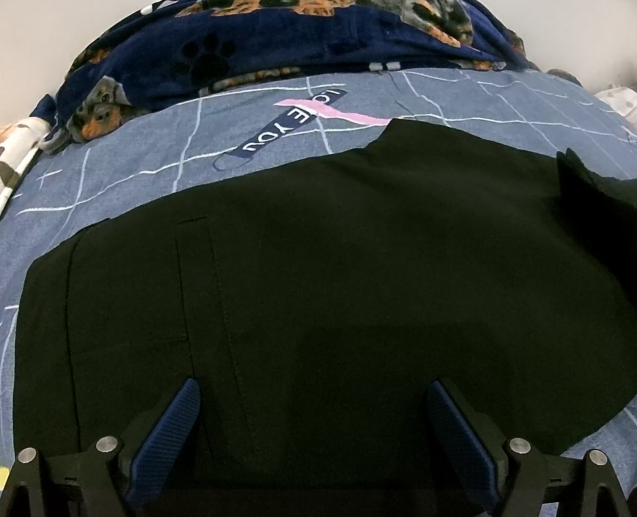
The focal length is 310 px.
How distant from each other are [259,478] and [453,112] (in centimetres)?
33.9

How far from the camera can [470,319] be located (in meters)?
0.126

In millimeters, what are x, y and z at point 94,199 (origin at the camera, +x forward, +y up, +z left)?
(227, 60, 200)

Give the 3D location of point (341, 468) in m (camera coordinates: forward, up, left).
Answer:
(0.093, -0.074, -0.009)

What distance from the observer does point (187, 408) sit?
9.1 cm

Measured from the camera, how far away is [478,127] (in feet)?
0.853

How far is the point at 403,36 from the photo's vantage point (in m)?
0.329

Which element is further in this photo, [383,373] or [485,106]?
[485,106]

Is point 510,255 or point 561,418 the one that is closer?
point 561,418

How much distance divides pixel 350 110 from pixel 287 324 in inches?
9.13

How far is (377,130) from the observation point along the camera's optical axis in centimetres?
25.2

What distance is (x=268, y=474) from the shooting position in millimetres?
91

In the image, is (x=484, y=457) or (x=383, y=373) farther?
(x=383, y=373)

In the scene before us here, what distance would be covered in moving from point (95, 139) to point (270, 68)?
0.806 feet

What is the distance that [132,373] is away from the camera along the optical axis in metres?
0.107

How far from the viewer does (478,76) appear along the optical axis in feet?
1.213

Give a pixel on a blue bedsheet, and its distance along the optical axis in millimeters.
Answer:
[132, 166], 248 millimeters

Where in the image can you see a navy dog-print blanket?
(311, 14)

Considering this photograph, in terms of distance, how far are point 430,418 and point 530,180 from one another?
0.191 m
